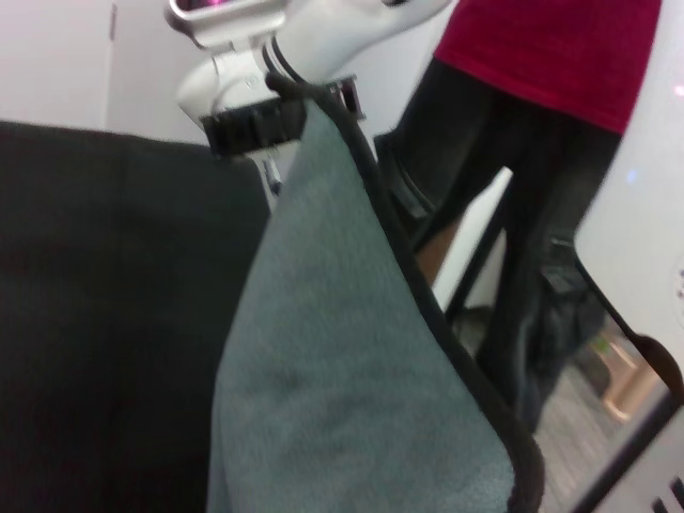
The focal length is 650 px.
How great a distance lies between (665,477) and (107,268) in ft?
1.747

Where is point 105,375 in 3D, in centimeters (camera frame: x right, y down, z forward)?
(-18.2, 9.3, 52.1)

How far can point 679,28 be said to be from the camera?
0.321m

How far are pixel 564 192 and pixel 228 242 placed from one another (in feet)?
1.784

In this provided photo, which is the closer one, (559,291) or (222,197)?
(222,197)

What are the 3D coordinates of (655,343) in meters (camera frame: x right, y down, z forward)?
(0.155, 0.041, 0.318)

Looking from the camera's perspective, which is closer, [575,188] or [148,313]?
[148,313]

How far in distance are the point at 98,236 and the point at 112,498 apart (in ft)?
1.010

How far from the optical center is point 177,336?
1.890 feet

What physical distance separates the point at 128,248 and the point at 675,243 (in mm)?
510

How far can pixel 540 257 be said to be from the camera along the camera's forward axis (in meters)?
1.061

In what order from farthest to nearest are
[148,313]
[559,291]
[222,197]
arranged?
[559,291]
[222,197]
[148,313]

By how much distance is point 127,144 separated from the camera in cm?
83.8

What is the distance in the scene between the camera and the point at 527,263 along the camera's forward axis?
1.070 m

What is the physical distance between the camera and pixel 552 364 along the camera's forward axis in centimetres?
118.1

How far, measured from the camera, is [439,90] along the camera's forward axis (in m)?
1.007

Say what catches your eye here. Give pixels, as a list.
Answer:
- towel [331, 374]

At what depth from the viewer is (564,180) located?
981mm
